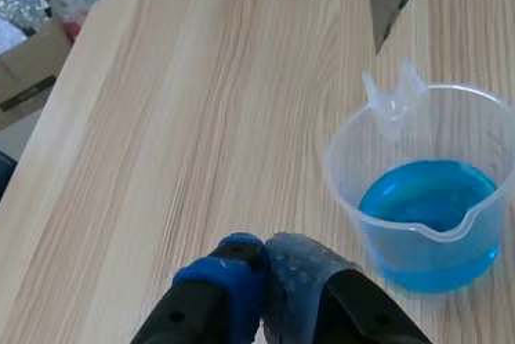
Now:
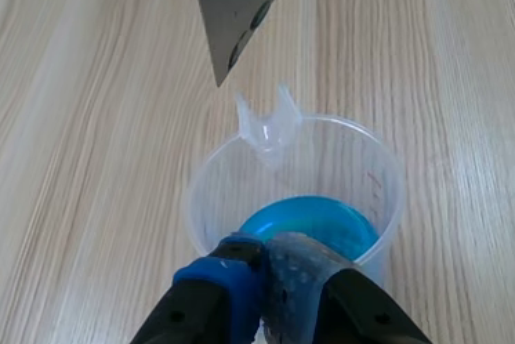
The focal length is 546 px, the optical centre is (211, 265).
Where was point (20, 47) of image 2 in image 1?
[151, 50]
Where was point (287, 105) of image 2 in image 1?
[412, 77]
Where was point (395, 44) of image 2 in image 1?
[510, 17]
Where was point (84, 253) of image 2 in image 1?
[223, 222]
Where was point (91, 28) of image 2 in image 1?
[214, 27]
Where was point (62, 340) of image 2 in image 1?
hidden
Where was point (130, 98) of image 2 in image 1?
[254, 87]
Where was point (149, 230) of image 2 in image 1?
[280, 199]
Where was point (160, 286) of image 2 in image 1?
hidden
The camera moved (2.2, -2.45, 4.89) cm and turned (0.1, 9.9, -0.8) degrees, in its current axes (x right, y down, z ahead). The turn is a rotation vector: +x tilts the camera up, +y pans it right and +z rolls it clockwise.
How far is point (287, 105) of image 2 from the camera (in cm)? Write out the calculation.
Same point in image 1: (412, 77)
Lens distortion: small
With the camera's turn undone = (412, 77) rotated by (-0.1, -9.9, 0.8) degrees = (313, 89)
Disparity in x = 313 − 287 = 26 px
Pixels from centre = 313 − 211 = 102 px
Depth = (focal length × move right − pixels from centre × move ahead) ÷ disparity = (546 × 2.2 − 102 × 4.89) ÷ 26 = (1201.2 − 498.78) ÷ 26 = 702.42 ÷ 26 = 27.0 cm
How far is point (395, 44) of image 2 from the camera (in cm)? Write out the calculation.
Same point in image 1: (510, 17)
Lens distortion: small
With the camera's turn undone = (510, 17) rotated by (-0.1, -9.9, 0.8) degrees = (400, 40)
Disparity in x = 400 − 395 = 5 px, too small to triangulate
Estimated depth ≈ 39.4 cm
